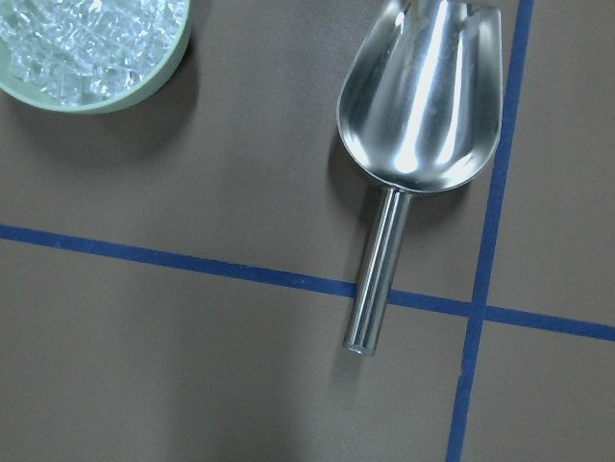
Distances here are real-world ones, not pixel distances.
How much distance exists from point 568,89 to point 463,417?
230 mm

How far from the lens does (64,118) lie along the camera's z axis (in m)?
0.306

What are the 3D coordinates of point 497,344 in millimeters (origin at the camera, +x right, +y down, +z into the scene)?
(125, 76, 294)

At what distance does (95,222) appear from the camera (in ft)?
0.997

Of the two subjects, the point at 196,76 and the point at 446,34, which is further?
the point at 196,76

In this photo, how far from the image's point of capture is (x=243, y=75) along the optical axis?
304 millimetres

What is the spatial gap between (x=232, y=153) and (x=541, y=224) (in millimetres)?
213

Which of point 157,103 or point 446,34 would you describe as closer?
point 446,34

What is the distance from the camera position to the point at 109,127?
0.305 m

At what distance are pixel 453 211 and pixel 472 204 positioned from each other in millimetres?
14

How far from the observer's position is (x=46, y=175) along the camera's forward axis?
306 millimetres

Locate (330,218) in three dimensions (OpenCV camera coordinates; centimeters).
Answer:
(1.4, -0.7, 30.0)

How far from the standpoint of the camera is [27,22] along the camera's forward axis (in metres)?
0.275

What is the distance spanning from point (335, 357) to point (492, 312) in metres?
0.108

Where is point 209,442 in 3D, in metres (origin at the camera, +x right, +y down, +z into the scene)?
(-0.066, 0.142, 0.298)

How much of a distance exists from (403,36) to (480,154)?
9.1 cm

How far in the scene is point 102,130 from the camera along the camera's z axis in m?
0.305

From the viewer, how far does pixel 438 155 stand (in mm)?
270

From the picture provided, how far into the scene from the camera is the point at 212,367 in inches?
11.78

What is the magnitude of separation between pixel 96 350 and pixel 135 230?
8.6cm
